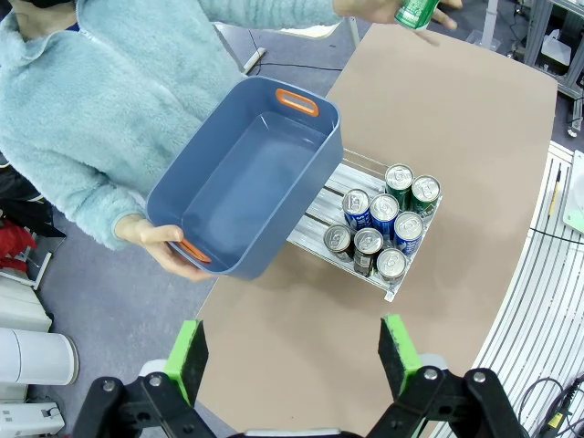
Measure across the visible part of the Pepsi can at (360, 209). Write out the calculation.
True size ~ 4.4 cm
Opposite edges: (344, 211), (369, 208)
Size in pixels = sqrt((369 - 344)**2 + (211 - 208)**2) = 25 px
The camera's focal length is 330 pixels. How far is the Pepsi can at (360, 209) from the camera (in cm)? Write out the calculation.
Distance from the camera = focal length * true size / size in pixels = 330 * 4.4 / 25 = 58.1 cm
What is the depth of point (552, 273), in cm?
65.2
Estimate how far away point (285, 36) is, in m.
2.241
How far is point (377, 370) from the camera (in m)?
0.608
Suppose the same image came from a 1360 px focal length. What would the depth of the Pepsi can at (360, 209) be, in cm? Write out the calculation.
Distance from the camera = focal length * true size / size in pixels = 1360 * 4.4 / 25 = 239.4 cm
